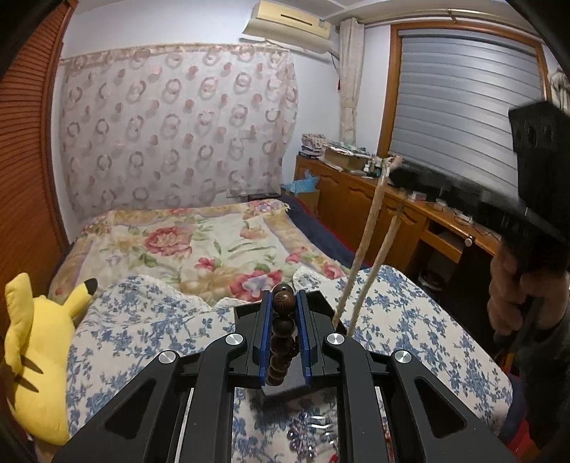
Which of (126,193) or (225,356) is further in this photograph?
(126,193)

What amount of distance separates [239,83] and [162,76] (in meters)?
0.70

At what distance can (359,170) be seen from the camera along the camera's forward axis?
5.624 ft

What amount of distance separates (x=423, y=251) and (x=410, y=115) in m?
1.19

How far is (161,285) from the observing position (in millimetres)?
682

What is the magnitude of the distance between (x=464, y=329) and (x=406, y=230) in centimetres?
109.5

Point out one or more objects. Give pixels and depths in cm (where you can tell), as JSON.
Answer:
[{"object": "wooden desk", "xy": [392, 210]}, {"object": "patterned curtain", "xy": [177, 131], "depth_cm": 156.5}, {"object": "yellow plush toy", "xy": [39, 356]}, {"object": "bed", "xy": [221, 242], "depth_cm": 104.1}, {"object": "blue-flowered quilt", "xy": [409, 320], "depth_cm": 34.8}]

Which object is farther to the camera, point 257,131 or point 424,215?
point 257,131

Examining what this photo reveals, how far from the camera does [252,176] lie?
6.911 ft

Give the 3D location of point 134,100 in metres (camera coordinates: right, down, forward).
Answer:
(-1.247, -1.175, 1.221)

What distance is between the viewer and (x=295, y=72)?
1719 millimetres

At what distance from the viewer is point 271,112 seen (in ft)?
6.05

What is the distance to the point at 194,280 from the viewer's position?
0.76 meters

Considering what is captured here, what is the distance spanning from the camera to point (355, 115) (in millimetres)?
1888

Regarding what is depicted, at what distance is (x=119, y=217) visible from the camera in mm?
1018

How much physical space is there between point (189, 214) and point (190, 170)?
788 millimetres

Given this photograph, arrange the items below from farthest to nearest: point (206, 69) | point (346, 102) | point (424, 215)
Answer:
1. point (346, 102)
2. point (206, 69)
3. point (424, 215)

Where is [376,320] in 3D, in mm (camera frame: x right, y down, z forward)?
(163, 139, 348)
